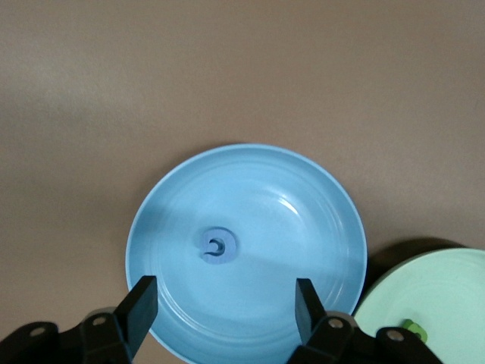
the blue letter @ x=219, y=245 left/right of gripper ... Left.
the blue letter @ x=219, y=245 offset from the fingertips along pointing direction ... 0.088 m.
